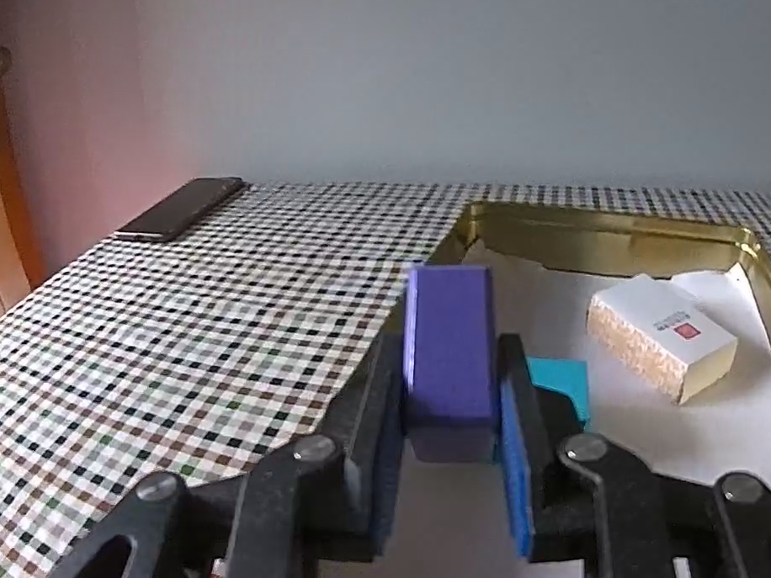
If this photo were printed as a transparency, would the gold tin tray located at (569, 239) appear on the left or right when viewed face-up? right
For someone facing the lens head-on, which arm, left or right, would have to reach across their body to touch the gold tin tray located at (569, 239)? right
